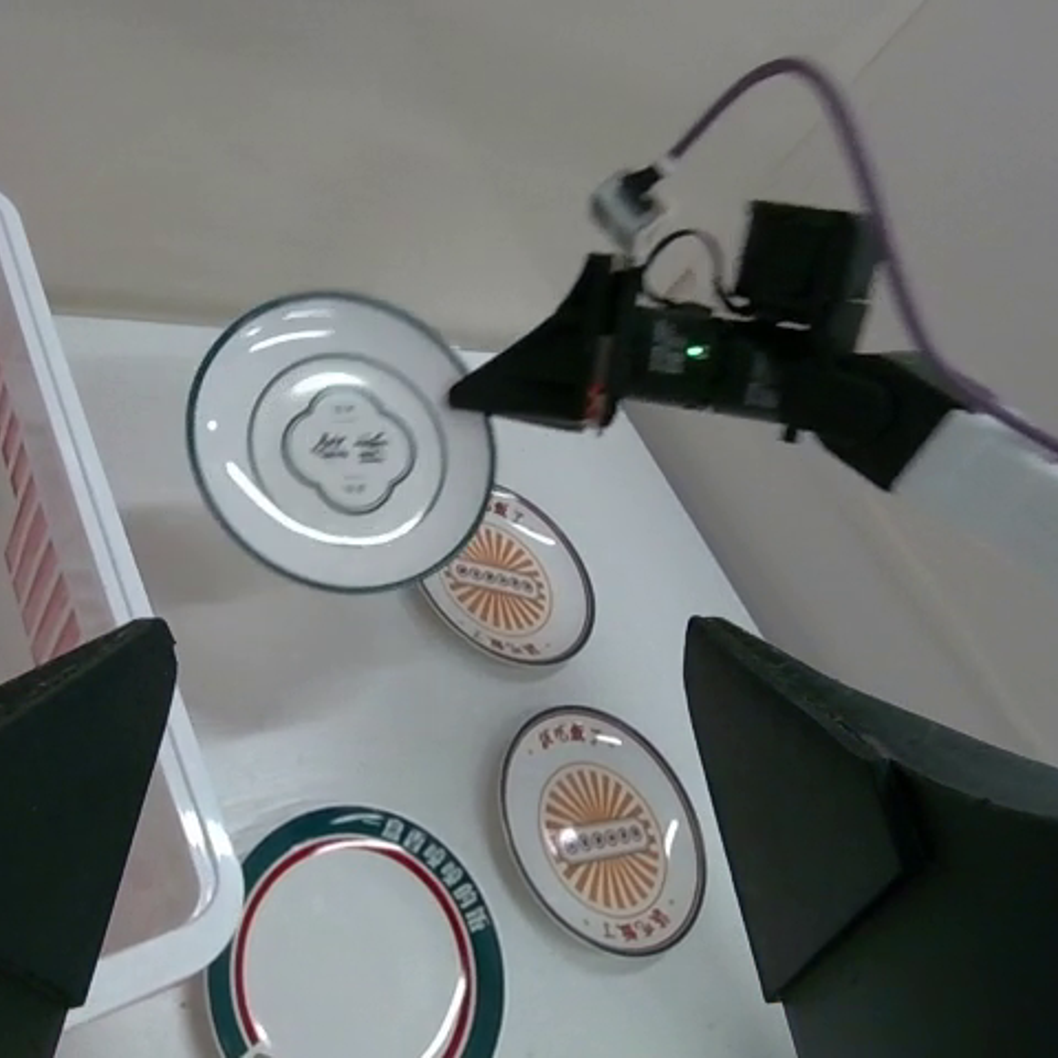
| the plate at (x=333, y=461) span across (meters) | 0.18 |
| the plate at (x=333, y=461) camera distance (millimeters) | 481 |
